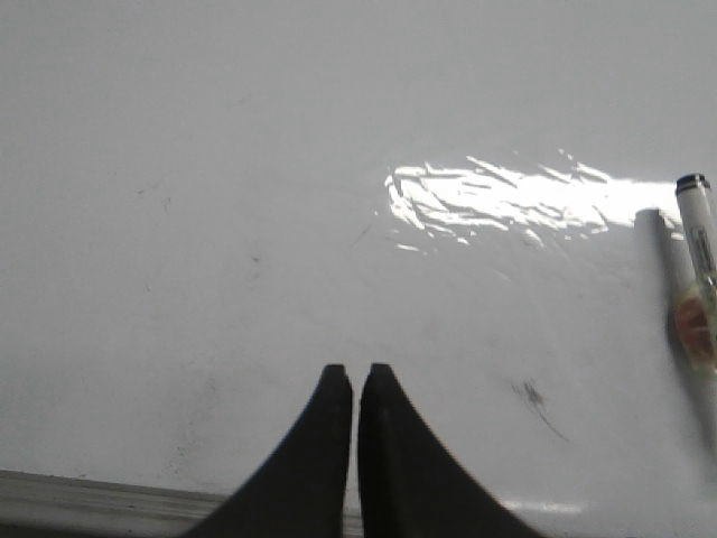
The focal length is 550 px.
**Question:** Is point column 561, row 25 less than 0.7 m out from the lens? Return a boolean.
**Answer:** true

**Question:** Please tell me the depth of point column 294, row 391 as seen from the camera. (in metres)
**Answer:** 0.247 m

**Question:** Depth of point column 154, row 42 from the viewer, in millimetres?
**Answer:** 311 mm

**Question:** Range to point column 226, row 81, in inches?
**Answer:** 11.9 in

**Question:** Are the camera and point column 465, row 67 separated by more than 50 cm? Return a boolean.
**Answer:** false

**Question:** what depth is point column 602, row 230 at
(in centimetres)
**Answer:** 27.7 cm

